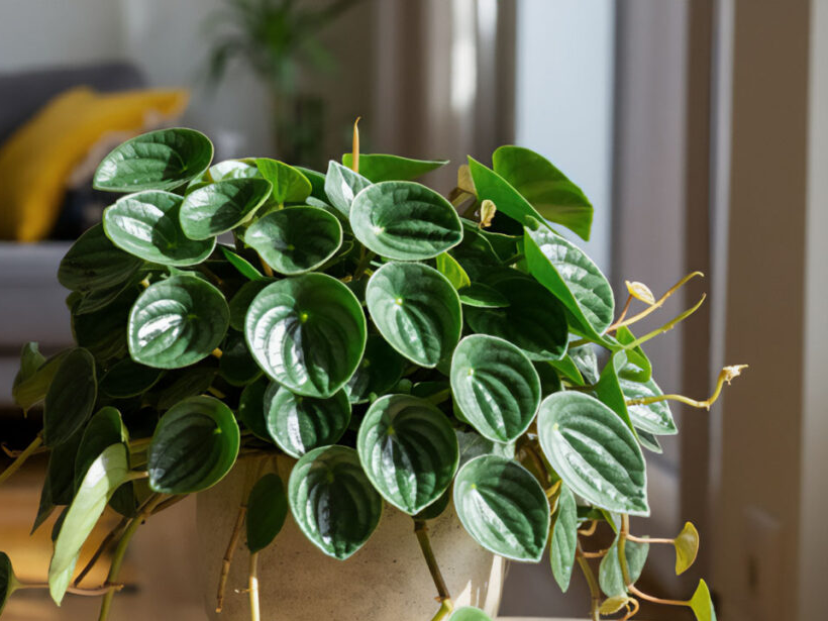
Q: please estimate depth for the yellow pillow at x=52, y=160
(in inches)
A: ~166.1 in
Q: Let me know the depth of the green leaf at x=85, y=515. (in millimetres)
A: ~905 mm
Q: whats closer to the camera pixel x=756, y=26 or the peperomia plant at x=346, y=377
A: the peperomia plant at x=346, y=377
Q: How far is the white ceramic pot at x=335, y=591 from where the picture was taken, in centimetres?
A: ~96.4 cm
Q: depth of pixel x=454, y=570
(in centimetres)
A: ~97.6 cm
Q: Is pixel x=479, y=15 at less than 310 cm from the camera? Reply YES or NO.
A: NO
